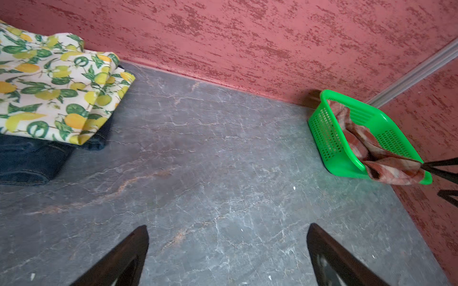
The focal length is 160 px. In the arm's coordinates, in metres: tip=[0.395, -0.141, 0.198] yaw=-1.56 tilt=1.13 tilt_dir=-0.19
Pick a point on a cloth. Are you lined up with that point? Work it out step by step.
Cloth: pixel (64, 84)
Where the gripper would land if lowered vertically: (176, 253)
Gap right in the picture ≈ -0.194 m
Gap up in the picture ≈ 0.181 m
Picture right, in the arm's axes = (cos(yaw), sin(yaw)) = (cos(-1.56), sin(-1.56)) = (0.011, -1.000)
Picture up, in the arm's axes = (-sin(yaw), cos(yaw)) = (1.000, 0.011)
Move = gap right · picture right + gap up · picture up = -0.194 · (0.011, -1.000) + 0.181 · (1.000, 0.011) = (0.179, 0.196) m
Goal = tip + move = (0.395, -0.141) + (0.179, 0.196) = (0.574, 0.055) m
Length of the move = √(0.179² + 0.196²) = 0.265 m
Lined up (within 0.02 m)? 0.265 ≥ 0.02, so no
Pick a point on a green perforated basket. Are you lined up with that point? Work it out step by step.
Green perforated basket: pixel (342, 163)
Where the gripper would land if lowered vertically: (176, 253)
Gap right in the picture ≈ 0.371 m
Gap up in the picture ≈ 0.178 m
Picture right, in the arm's axes = (cos(yaw), sin(yaw)) = (cos(-1.56), sin(-1.56)) = (0.011, -1.000)
Picture up, in the arm's axes = (-sin(yaw), cos(yaw)) = (1.000, 0.011)
Move = gap right · picture right + gap up · picture up = 0.371 · (0.011, -1.000) + 0.178 · (1.000, 0.011) = (0.182, -0.369) m
Goal = tip + move = (0.395, -0.141) + (0.182, -0.369) = (0.577, -0.510) m
Length of the move = √(0.182² + (-0.369)²) = 0.411 m
Lined up (within 0.02 m)? 0.411 ≥ 0.02, so no
